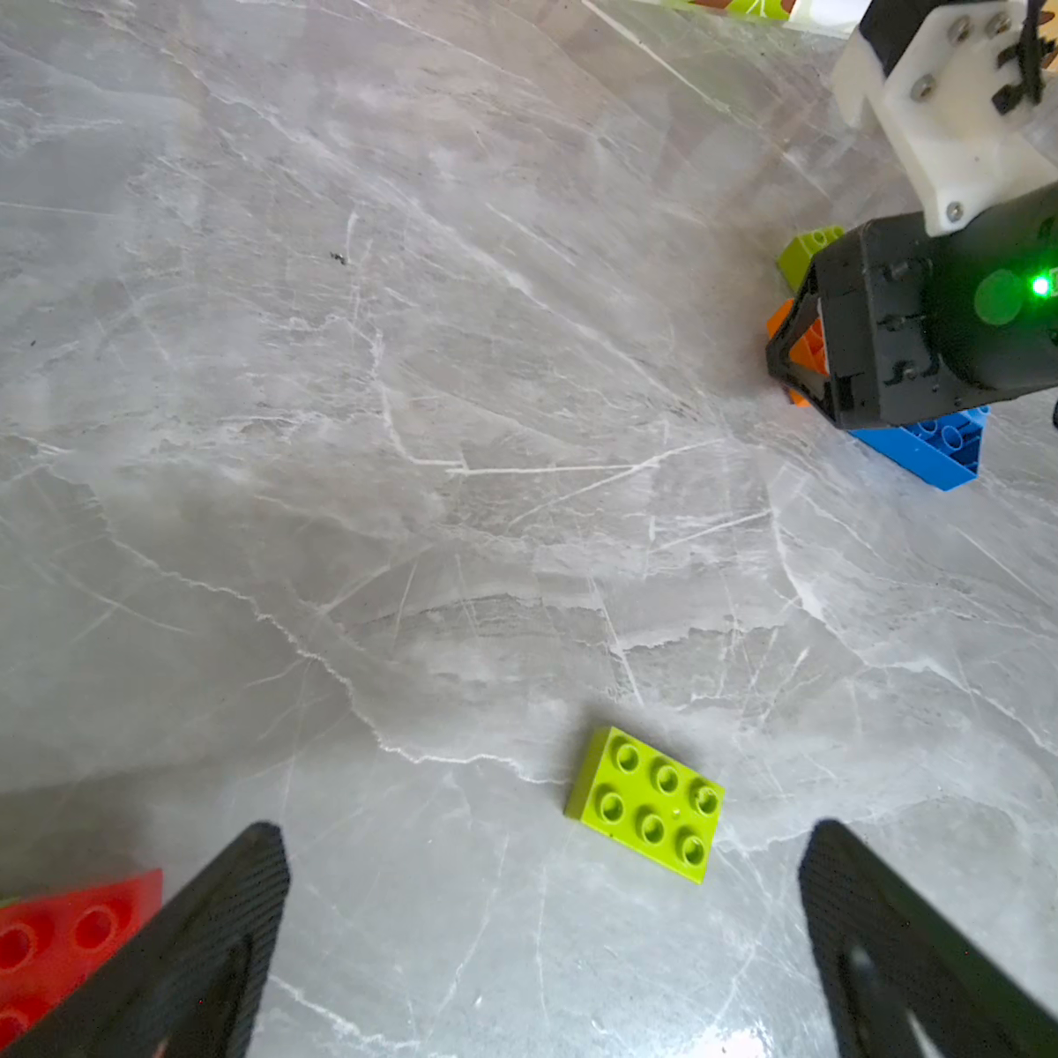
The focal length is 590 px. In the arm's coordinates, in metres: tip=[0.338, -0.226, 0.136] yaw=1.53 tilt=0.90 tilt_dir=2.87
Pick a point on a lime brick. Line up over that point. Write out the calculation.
Lime brick: pixel (649, 802)
Going straight down, the gripper lands at: (443, 820)
Error right in the image: about 0.069 m
Error up in the image: about 0.006 m
Image right, in the arm's axes = (cos(yaw), sin(yaw)) = (cos(1.53), sin(1.53)) = (0.041, 0.999)
Image up, in the arm's axes = (-sin(yaw), cos(yaw)) = (-0.999, 0.041)
Move = error right * image right + error up * image up = 0.069 * (0.041, 0.999) + 0.006 * (-0.999, 0.041) = (-0.003, 0.069) m
New position = tip + move = (0.338, -0.226) + (-0.003, 0.069) = (0.335, -0.157) m
Length of the move = sqrt((-0.003)^2 + 0.069^2) = 0.069 m
Lined up already (within 0.02 m)? 0.069 >= 0.02, so no
